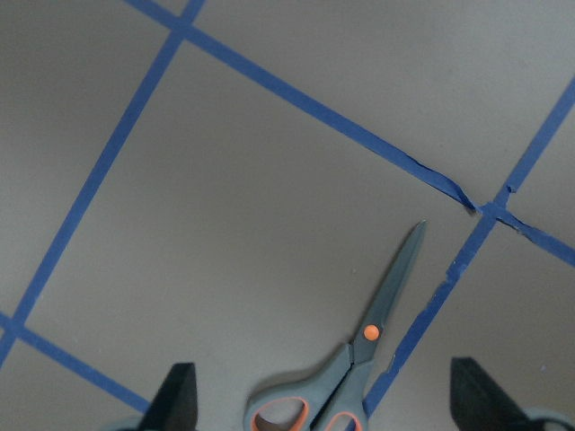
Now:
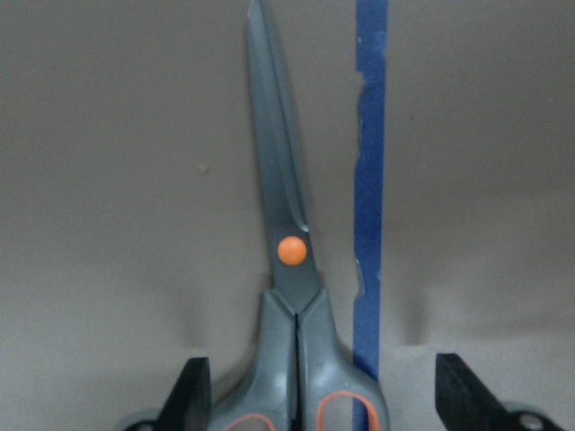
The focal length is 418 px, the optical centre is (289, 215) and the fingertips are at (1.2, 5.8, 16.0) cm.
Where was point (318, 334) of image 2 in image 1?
[357, 379]
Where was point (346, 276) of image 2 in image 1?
[385, 359]
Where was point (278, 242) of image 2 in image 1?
[367, 325]
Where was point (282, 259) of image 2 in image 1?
[364, 333]
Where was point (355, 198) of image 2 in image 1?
[411, 326]
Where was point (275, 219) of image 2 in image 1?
[374, 314]
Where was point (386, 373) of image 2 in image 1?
[374, 420]
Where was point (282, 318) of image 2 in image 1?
[347, 360]
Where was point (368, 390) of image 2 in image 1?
[364, 422]
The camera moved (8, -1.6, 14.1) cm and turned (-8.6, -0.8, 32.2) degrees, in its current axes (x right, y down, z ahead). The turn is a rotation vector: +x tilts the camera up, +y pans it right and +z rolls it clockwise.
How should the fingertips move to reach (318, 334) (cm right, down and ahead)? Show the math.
In image 1: (357, 379)
Lens distortion: small
Corrected for the turn = (357, 379) rotated by (8.6, 0.8, -32.2) degrees = (418, 254)
Shift in x = 418 - 318 = 100 px
Pixels from centre = 418 - 289 = 129 px
Depth = (focal length × move right - pixels from centre × move ahead) / shift = (418 × 8 - 129 × 14.1) / 100 = (3344 - 1818.9) / 100 = 1525.1 / 100 = 15.3 cm
Right of the camera = (x - centre x) × depth / focal length = (318 - 289) × 15.3 / 418 = 1.1 cm
Down from the camera = (y - centre y) × depth / focal length = (334 - 215) × 15.3 / 418 = 4.4 cm
Offset = (right, down, depth) - fingertips = (1.1, 4.4, 15.3) - (1.2, 5.8, 16.0) = (-0.1, -1.4, -0.7) cm
Between the fingers? maybe
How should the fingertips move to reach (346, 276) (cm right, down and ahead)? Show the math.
In image 1: (385, 359)
Lens distortion: small
Corrected for the turn = (385, 359) rotated by (8.6, 0.8, -32.2) degrees = (432, 223)
Shift in x = 432 - 346 = 86 px
Pixels from centre = 432 - 289 = 143 px
Depth = (focal length × move right - pixels from centre × move ahead) / shift = (418 × 8 - 143 × 14.1) / 86 = (3344 - 2016.3) / 86 = 1327.7 / 86 = 15.4 cm
Right of the camera = (x - centre x) × depth / focal length = (346 - 289) × 15.4 / 418 = 2.1 cm
Down from the camera = (y - centre y) × depth / focal length = (276 - 215) × 15.4 / 418 = 2.2 cm
Offset = (right, down, depth) - fingertips = (2.1, 2.2, 15.4) - (1.2, 5.8, 16.0) = (0.9, -3.6, -0.6) cm
Between the fingers? no
